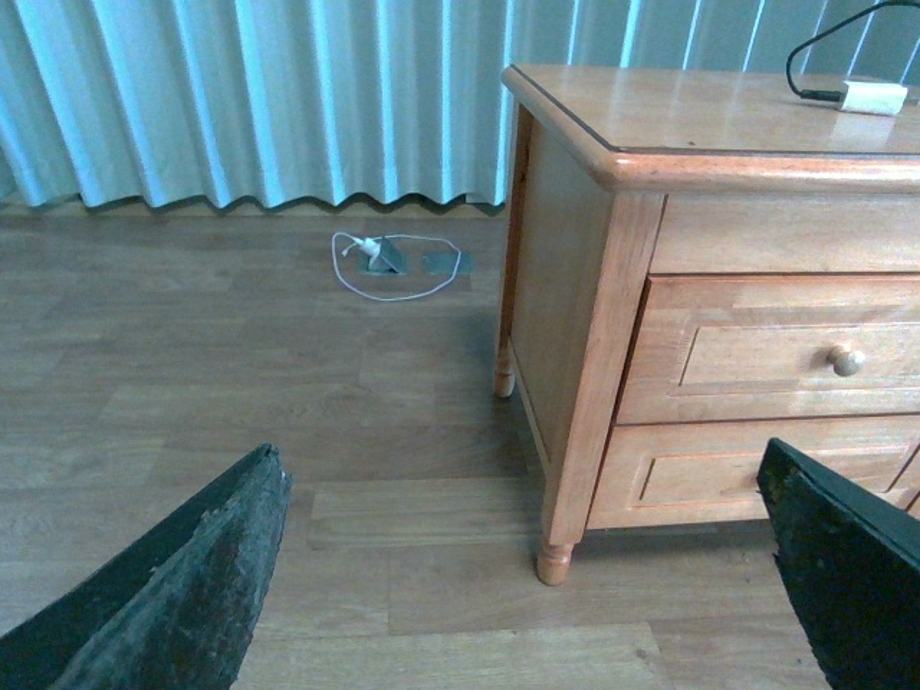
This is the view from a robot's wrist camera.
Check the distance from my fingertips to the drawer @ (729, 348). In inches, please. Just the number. 17.3
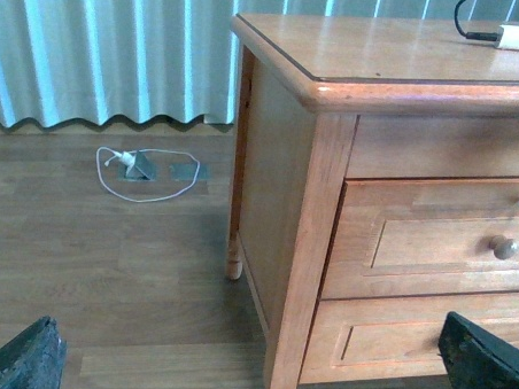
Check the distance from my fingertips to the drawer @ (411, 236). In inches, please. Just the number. 17.1
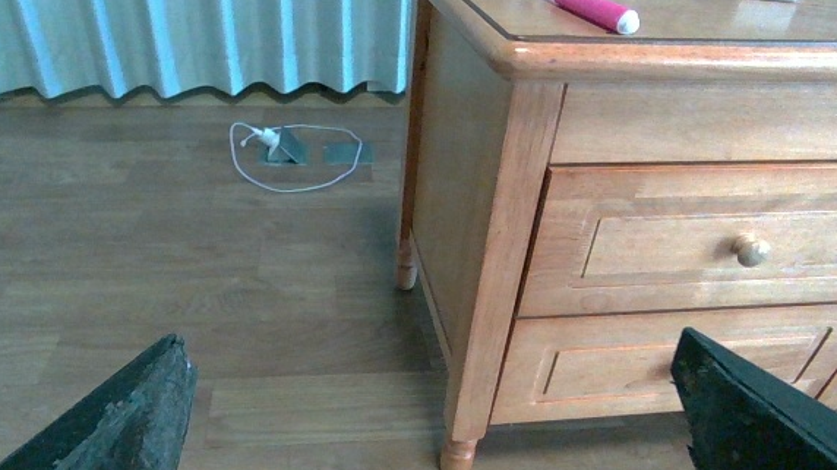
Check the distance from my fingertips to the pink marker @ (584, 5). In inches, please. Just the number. 15.7
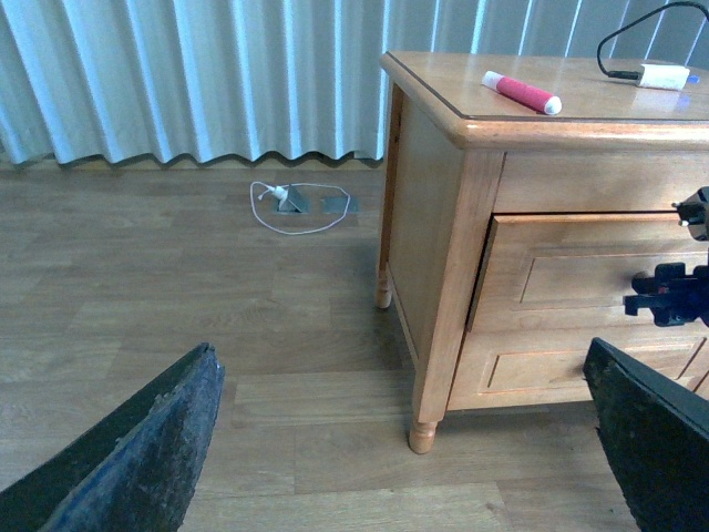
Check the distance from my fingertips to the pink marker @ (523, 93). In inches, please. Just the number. 15.4
